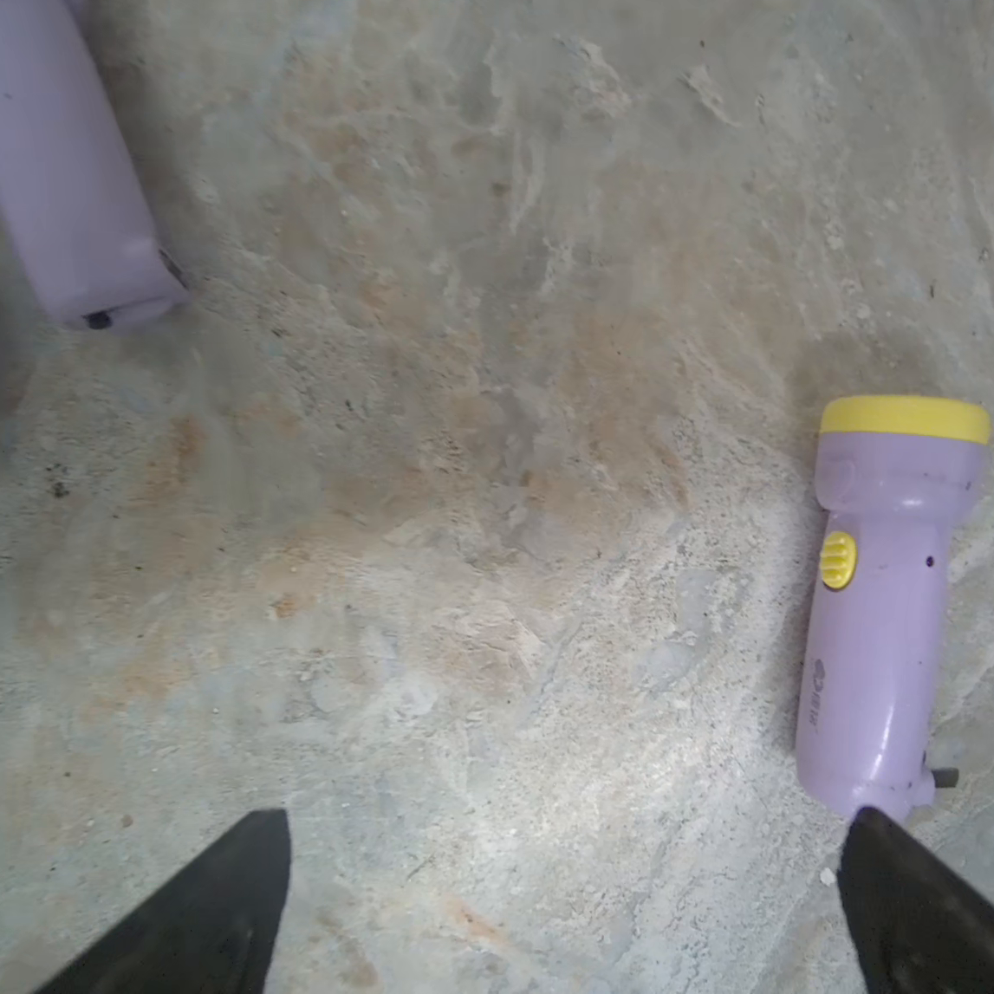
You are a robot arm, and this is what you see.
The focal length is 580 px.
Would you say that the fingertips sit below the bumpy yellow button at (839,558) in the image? yes
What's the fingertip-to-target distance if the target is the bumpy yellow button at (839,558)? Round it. 13 cm
